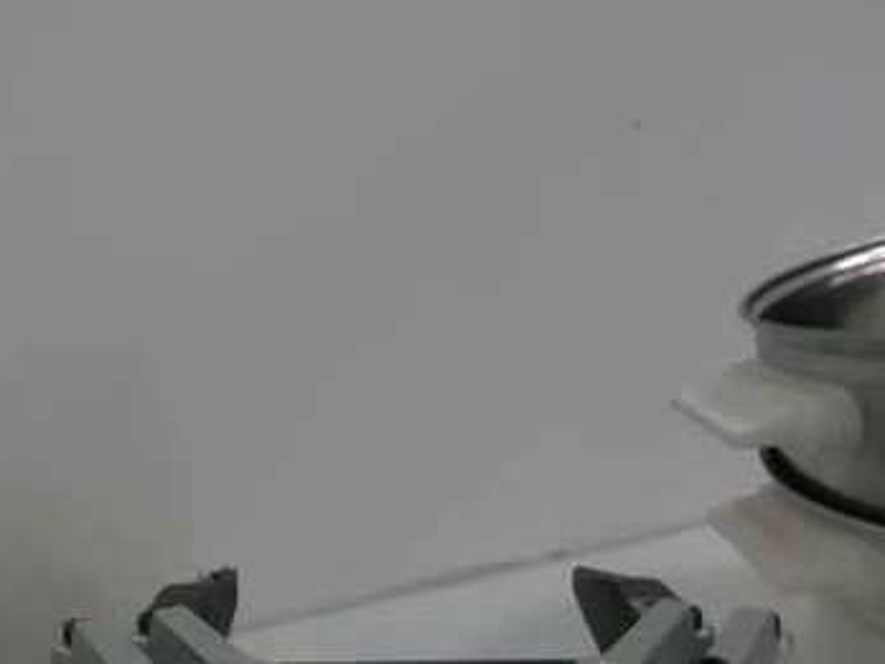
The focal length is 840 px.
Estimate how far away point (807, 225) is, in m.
0.638
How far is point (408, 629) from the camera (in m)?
0.649
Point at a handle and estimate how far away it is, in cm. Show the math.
Pixel: (766, 405)
Edge pixels: (675, 404), (858, 404)
Size in the image = 858 - 675 = 183 px
Real size ≈ 7.7 cm
Distance = focal length * real size / size in the image = 840 * 7.7 / 183 = 35.3 cm
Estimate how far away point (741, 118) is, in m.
0.625
